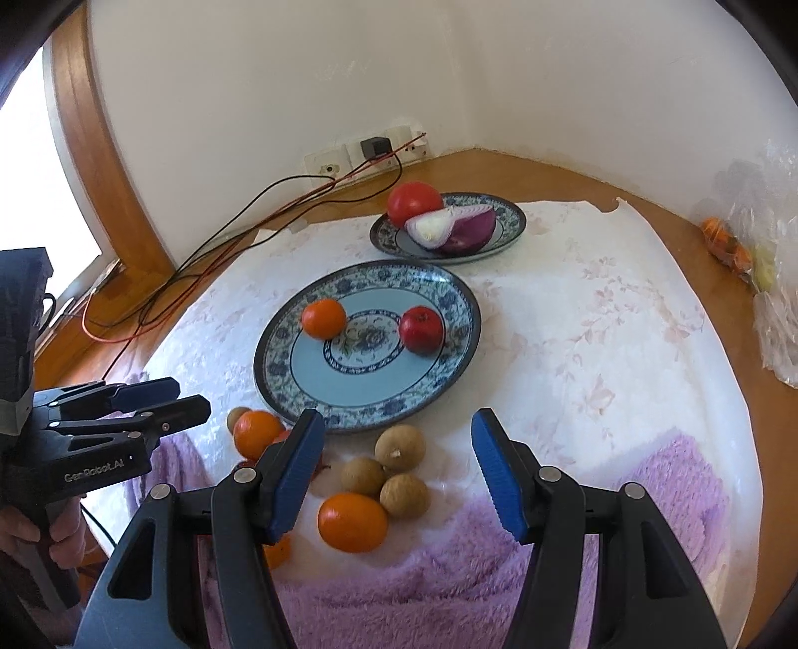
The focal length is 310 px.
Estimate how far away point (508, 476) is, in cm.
7.5
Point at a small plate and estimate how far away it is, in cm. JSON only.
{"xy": [389, 239], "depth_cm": 33.8}
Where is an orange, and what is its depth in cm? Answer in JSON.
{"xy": [353, 523], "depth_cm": 12.0}
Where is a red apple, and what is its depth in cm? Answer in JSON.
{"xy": [419, 325], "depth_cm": 19.7}
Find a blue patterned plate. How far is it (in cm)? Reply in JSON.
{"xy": [361, 379], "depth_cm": 20.8}
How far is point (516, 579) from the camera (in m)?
0.090
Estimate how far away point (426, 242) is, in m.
0.260
